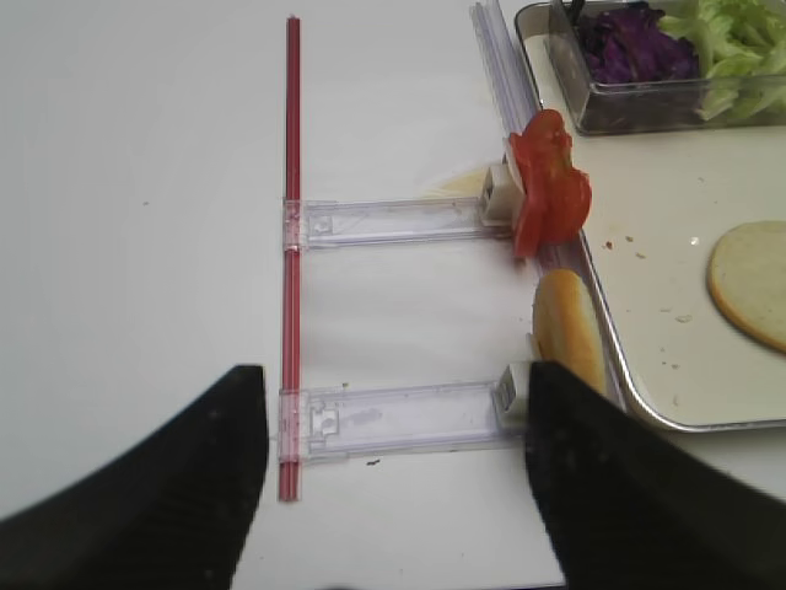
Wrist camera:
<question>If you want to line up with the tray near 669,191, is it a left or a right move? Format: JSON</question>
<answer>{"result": "right"}</answer>
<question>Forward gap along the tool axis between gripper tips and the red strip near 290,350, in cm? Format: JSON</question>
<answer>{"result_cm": 21}</answer>
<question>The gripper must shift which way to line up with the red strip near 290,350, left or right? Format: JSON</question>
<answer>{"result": "left"}</answer>
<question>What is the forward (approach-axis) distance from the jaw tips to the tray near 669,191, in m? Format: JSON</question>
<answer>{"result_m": 0.31}</answer>
